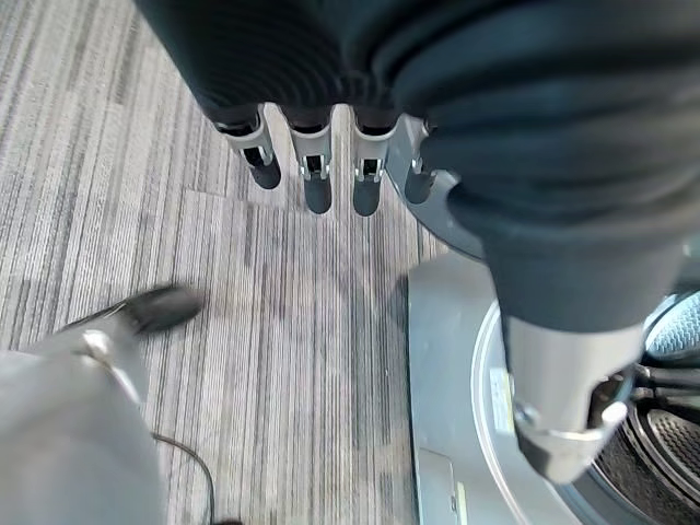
[request] Depth to the spot at pixel (x=292, y=435), please. Reply in plain English.
[reply] Approximately 0.579 metres.
[request] How much farther than the spot at pixel (x=551, y=270) is the spot at pixel (x=165, y=252) from the camera? Reply in plain English.
[reply] Estimated 0.490 metres.
[request] Please tell me the depth of the spot at pixel (x=300, y=387) as seen from the camera. Reply in plain English.
[reply] Close to 0.599 metres.
